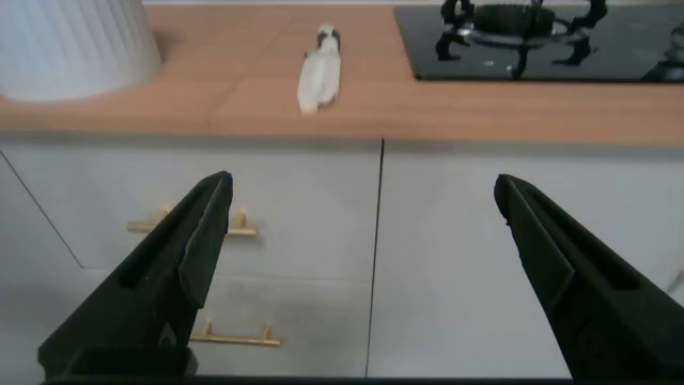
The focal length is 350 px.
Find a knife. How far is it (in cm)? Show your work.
Position in the image: (320, 73)
Endpoints: (301, 68), (340, 70)
Apparent size = √((340 - 301)² + (70 - 68)²) = 39 px
Physical size ≈ 3.8 cm
Depth = focal length × physical size / apparent size = 350 × 3.8 / 39 = 34.1 cm
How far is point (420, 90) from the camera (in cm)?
33.9
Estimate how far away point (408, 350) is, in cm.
61.9
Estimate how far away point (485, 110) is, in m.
0.309
